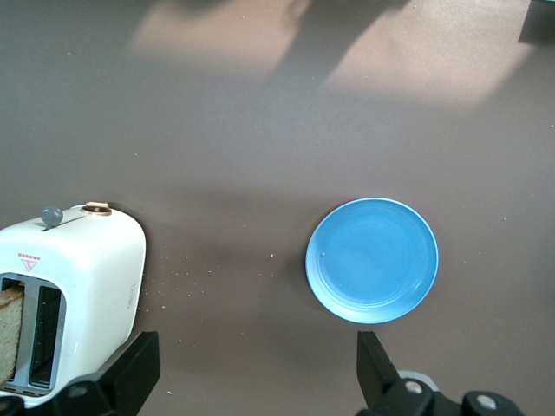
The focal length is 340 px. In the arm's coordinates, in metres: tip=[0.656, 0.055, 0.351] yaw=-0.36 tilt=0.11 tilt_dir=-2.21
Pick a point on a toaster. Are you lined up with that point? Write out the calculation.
Toaster: pixel (78, 262)
Going straight down, the gripper lands at: (281, 206)
Error right in the picture ≈ -0.221 m
Error up in the picture ≈ -0.030 m
Picture right, in the arm's axes = (cos(yaw), sin(yaw)) = (cos(-0.36), sin(-0.36)) = (0.936, -0.352)
Picture up, in the arm's axes = (-sin(yaw), cos(yaw)) = (0.352, 0.936)
Move = error right × picture right + error up × picture up = -0.221 × (0.936, -0.352) + (-0.030) × (0.352, 0.936) = (-0.217, 0.050) m
Target = tip + move = (0.656, 0.055) + (-0.217, 0.050) = (0.439, 0.105) m
Distance to move = √((-0.217)² + 0.050²) = 0.223 m
Lined up (within 0.02 m)? 0.223 ≥ 0.02, so no
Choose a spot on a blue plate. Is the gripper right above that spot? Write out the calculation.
Blue plate: pixel (373, 256)
Going straight down, the gripper lands at: (281, 206)
Error right in the picture ≈ 0.142 m
Error up in the picture ≈ -0.080 m
Picture right, in the arm's axes = (cos(yaw), sin(yaw)) = (cos(-0.36), sin(-0.36)) = (0.936, -0.352)
Picture up, in the arm's axes = (-sin(yaw), cos(yaw)) = (0.352, 0.936)
Move = error right × picture right + error up × picture up = 0.142 × (0.936, -0.352) + (-0.080) × (0.352, 0.936) = (0.105, -0.125) m
Target = tip + move = (0.656, 0.055) + (0.105, -0.125) = (0.761, -0.070) m
Distance to move = √(0.105² + (-0.125)²) = 0.163 m
Lined up (within 0.02 m)? 0.163 ≥ 0.02, so no
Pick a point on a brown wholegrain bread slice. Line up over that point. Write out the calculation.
Brown wholegrain bread slice: pixel (12, 296)
Going straight down, the gripper lands at: (281, 206)
Error right in the picture ≈ -0.294 m
Error up in the picture ≈ -0.066 m
Picture right, in the arm's axes = (cos(yaw), sin(yaw)) = (cos(-0.36), sin(-0.36)) = (0.936, -0.352)
Picture up, in the arm's axes = (-sin(yaw), cos(yaw)) = (0.352, 0.936)
Move = error right × picture right + error up × picture up = -0.294 × (0.936, -0.352) + (-0.066) × (0.352, 0.936) = (-0.298, 0.042) m
Target = tip + move = (0.656, 0.055) + (-0.298, 0.042) = (0.358, 0.097) m
Distance to move = √((-0.298)² + 0.042²) = 0.301 m
Lined up already (within 0.02 m)? 0.301 ≥ 0.02, so no
